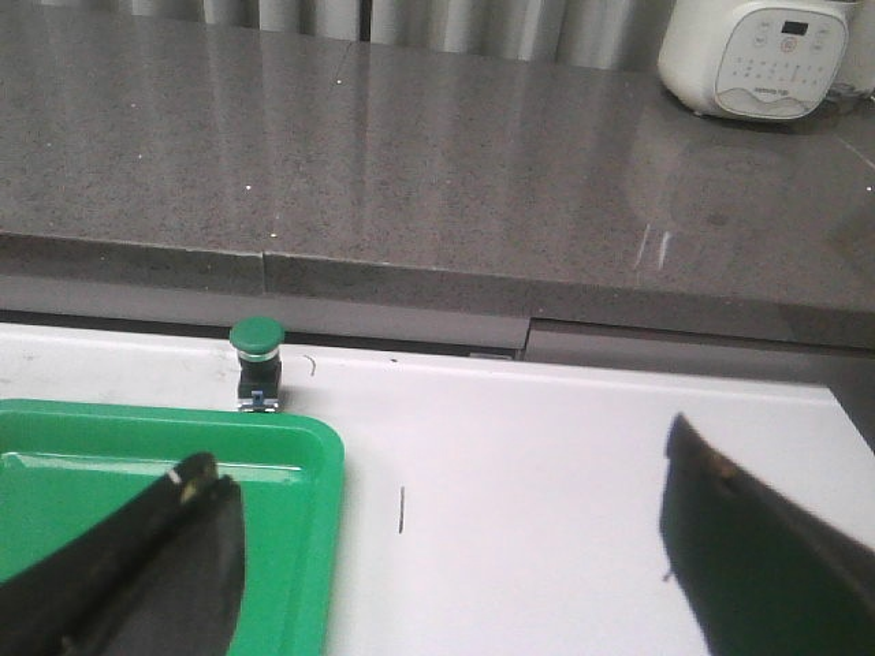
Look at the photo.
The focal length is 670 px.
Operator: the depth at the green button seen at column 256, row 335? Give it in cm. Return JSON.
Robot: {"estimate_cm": 48.4}
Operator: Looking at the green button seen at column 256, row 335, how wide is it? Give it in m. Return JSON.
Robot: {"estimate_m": 0.037}
